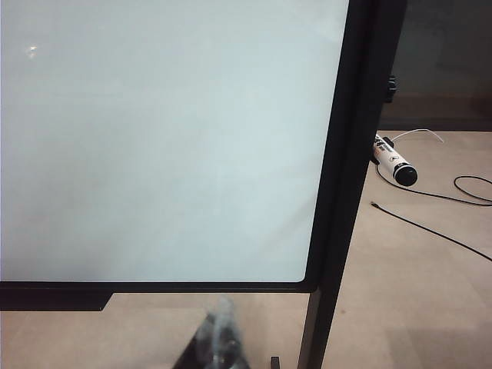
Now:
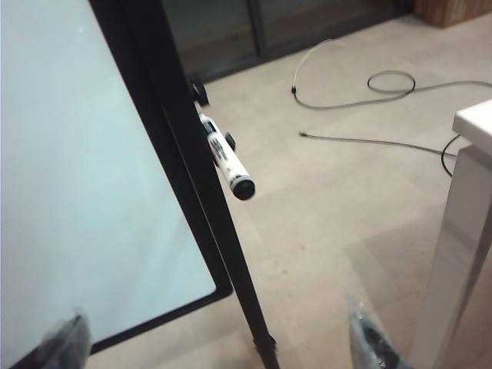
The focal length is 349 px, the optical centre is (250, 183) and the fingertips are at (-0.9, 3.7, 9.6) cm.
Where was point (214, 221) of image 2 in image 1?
[340, 211]
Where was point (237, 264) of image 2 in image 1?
[334, 267]
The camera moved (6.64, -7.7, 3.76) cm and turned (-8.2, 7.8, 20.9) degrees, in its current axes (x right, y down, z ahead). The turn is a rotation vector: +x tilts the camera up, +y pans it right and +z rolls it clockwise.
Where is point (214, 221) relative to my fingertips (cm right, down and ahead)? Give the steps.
In image 1: (340, 211)
Lens distortion: small
With the camera's turn undone = (340, 211) rotated by (8.2, -7.8, -20.9) degrees = (287, 137)
Parallax in y = 137 - 221 = -84 px
Pixels from centre = 137 - 183 = -46 px
Depth = (focal length * move down - pixels from centre * move ahead) / parallax = (349 * (-7.7) - (-46) * 3.76) / (-84) = (-2687.3 - (-172.96)) / (-84) = -2514.34 / (-84) = 29.9 cm
Right of the camera = (x - centre x) * depth / focal length = (214 - 250) * 29.9 / 349 = -3.1 cm
Down from the camera = (y - centre y) * depth / focal length = (221 - 183) * 29.9 / 349 = 3.3 cm
Offset = (right, down, depth) - fingertips = (-3.1, 3.3, 29.9) - (-0.9, 3.7, 9.6) = (-2.2, -0.4, 20.3) cm
If I closed now, would that point be between the fingertips? no
